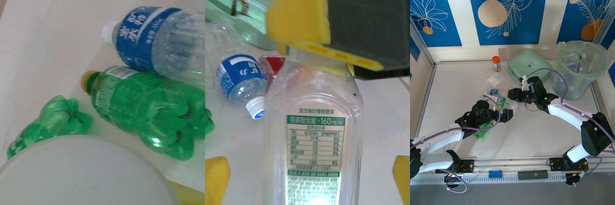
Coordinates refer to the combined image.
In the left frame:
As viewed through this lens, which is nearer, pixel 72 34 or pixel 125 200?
pixel 125 200

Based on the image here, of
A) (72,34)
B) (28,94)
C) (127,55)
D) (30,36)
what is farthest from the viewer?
(30,36)

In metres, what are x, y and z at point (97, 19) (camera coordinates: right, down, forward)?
(-0.007, -0.116, 0.377)

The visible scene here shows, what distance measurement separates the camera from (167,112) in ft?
0.685

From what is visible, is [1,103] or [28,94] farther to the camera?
[1,103]

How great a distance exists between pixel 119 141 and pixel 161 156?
0.054 meters

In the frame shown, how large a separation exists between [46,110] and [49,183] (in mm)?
255

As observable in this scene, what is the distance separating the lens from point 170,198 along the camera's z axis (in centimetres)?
6.5

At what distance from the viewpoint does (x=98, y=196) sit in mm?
65

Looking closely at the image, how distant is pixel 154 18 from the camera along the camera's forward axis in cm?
23.8

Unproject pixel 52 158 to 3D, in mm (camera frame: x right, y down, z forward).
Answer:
(-14, 15, 72)

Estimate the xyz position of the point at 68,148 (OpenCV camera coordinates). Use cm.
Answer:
(-0.9, 1.3, 7.4)

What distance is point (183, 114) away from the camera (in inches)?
8.23

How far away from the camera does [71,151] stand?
2.90 inches

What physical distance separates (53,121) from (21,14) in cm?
32.1

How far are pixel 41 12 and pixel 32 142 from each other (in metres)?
0.270

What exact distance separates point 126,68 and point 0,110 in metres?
0.316

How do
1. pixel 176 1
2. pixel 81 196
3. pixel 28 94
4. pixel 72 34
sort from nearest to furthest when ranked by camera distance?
pixel 81 196, pixel 176 1, pixel 72 34, pixel 28 94

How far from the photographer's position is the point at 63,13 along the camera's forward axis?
0.434 m

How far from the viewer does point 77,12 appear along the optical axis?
41.1 centimetres

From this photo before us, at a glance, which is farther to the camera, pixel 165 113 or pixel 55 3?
pixel 55 3

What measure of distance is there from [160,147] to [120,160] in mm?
152

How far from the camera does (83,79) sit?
329 mm
